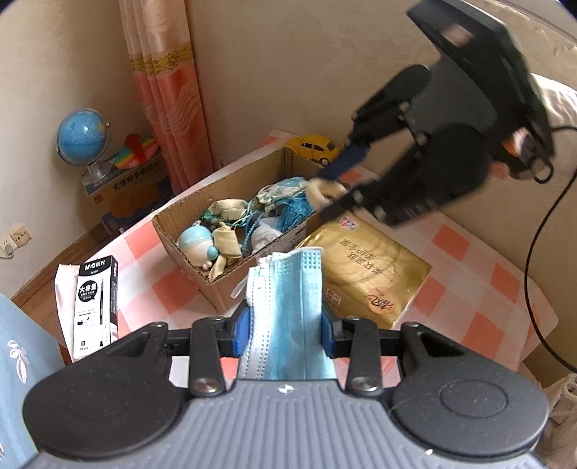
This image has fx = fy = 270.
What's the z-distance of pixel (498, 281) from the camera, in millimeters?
307mm

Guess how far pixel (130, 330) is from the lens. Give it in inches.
11.3in

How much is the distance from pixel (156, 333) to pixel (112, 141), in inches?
46.4in

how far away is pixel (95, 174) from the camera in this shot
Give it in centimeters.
82.6cm

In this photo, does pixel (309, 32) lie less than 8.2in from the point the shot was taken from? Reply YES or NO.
NO

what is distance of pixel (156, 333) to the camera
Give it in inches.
3.4in

